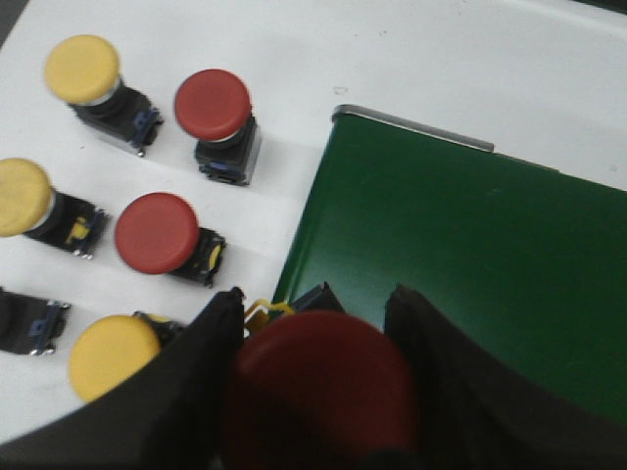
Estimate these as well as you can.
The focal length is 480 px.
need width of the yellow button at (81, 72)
0.036m
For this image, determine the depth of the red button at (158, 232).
0.220m
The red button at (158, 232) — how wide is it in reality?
0.037m
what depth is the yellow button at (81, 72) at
0.243m
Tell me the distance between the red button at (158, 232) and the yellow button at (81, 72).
0.094m
